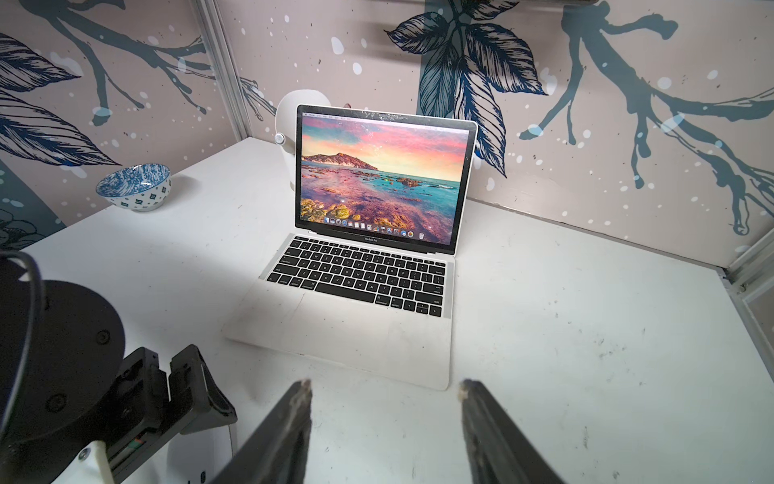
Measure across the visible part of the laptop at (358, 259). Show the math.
Real size ≈ 35.1 cm
Opposite edges: (334, 361), (394, 113)
Apparent size = √((394 − 334)² + (361 − 113)²) = 255 px
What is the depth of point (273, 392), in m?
0.321
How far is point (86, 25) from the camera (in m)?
0.506
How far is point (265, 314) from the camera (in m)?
0.391
